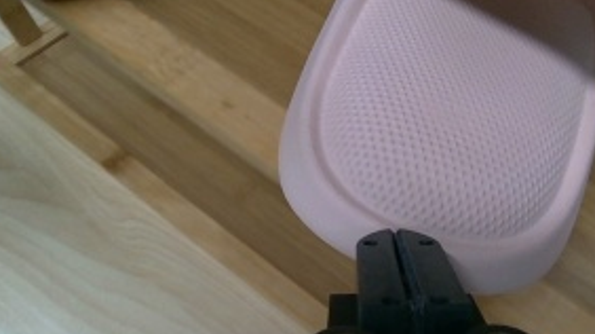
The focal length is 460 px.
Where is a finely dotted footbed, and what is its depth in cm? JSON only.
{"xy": [450, 110], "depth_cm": 11.4}
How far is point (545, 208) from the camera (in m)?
0.129
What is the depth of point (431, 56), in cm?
12.4
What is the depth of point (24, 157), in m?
0.350
